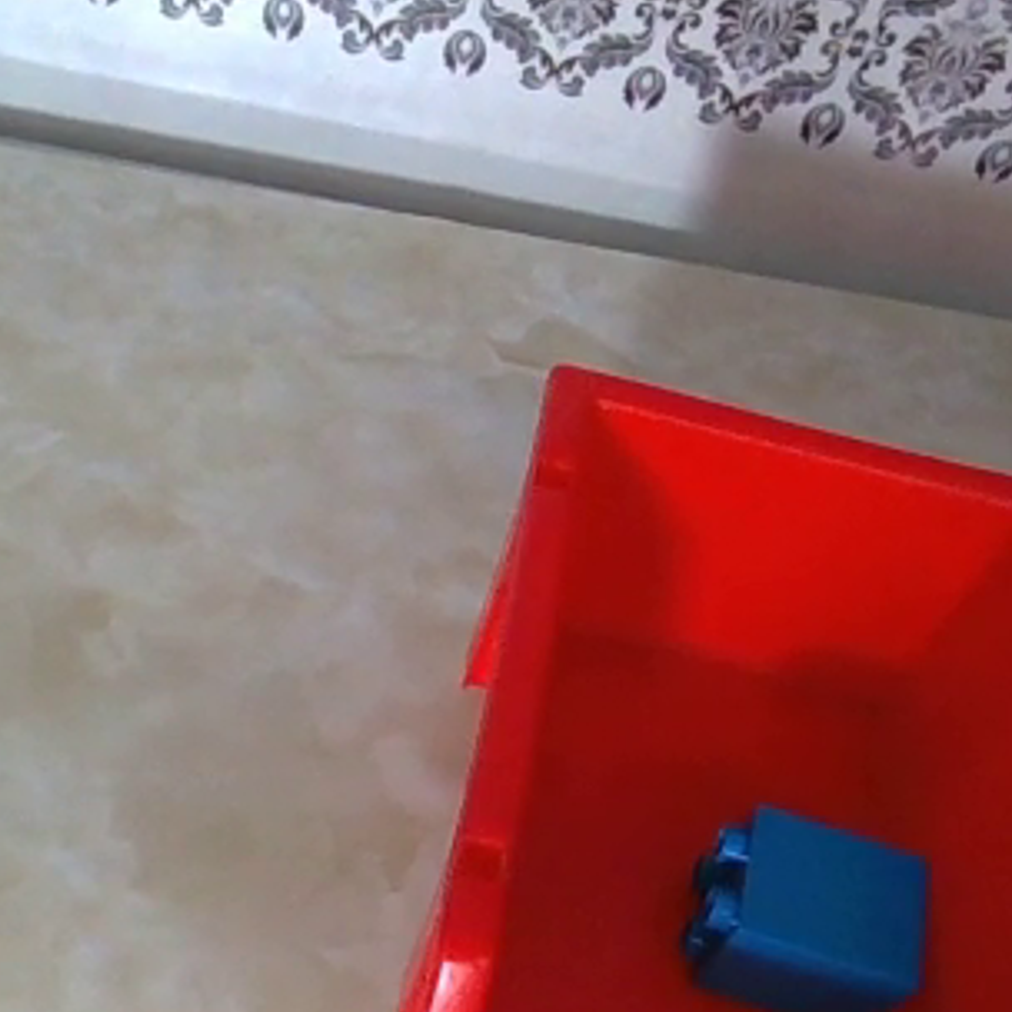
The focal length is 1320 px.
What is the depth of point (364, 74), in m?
0.434
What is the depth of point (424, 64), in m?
0.428
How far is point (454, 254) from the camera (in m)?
0.430
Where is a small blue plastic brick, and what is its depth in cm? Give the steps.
Position in the image: (810, 910)
Edges: (698, 884), (919, 958)
Size in the image = √((919 − 698)² + (958 − 884)²) = 233 px
Real size ≈ 4.7 cm
Depth = focal length × real size ÷ size in the image = 1320 × 4.7 ÷ 233 = 26.6 cm
